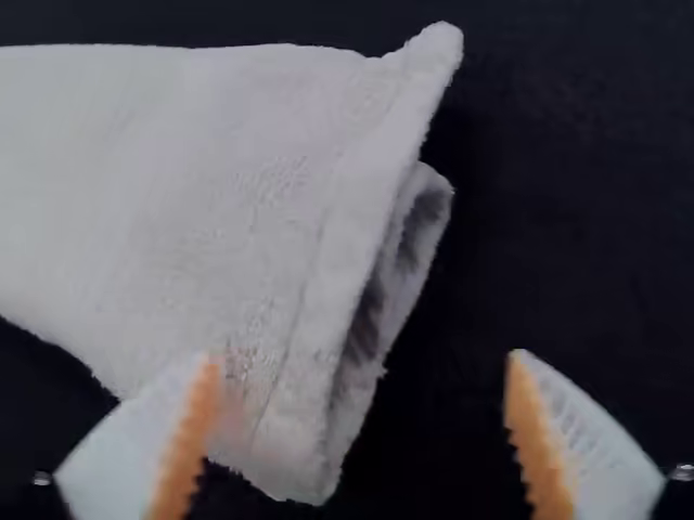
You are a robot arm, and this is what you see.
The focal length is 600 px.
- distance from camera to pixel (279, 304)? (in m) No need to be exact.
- 0.12 metres.
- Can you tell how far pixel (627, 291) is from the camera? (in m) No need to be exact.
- 0.12 metres.
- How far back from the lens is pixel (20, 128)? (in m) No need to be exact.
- 0.19 metres.
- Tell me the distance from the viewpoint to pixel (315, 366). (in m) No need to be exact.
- 0.11 metres.
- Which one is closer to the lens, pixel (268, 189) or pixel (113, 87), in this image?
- Pixel (268, 189).
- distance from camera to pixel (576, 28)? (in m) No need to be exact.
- 0.14 metres.
